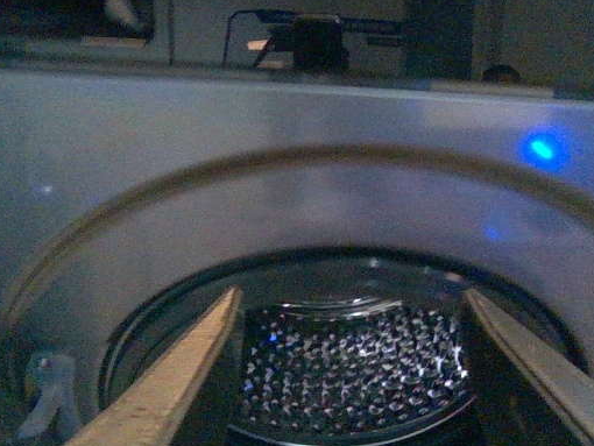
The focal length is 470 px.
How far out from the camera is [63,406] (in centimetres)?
31.1

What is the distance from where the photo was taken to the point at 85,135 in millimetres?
221

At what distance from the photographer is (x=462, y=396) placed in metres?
0.525

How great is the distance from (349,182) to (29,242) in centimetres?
17.4

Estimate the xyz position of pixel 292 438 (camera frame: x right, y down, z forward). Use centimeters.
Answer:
(-0.5, 27.6, 59.8)

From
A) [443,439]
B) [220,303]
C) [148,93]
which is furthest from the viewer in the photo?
[443,439]

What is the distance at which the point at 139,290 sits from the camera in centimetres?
27.0

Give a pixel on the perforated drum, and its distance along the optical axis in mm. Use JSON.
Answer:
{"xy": [358, 368], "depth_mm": 605}

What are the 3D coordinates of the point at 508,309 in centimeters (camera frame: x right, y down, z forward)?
(12.6, 5.1, 27.4)

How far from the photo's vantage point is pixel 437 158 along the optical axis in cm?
22.9

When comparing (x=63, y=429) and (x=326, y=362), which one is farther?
(x=326, y=362)

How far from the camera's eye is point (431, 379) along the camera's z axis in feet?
1.910

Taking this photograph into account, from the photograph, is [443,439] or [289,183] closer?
[289,183]

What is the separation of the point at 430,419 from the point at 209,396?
1.902ft

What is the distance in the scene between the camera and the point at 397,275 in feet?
0.855

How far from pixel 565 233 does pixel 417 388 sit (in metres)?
0.397

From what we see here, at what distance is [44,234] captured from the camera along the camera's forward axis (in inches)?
9.75

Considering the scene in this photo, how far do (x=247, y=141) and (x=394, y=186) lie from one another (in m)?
0.078
